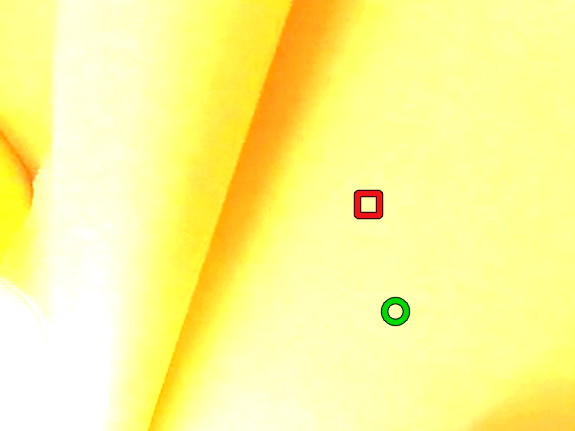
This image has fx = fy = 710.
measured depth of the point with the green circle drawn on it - 7.6 cm.
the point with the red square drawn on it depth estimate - 7.3 cm.
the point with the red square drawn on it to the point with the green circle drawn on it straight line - 1.2 cm.
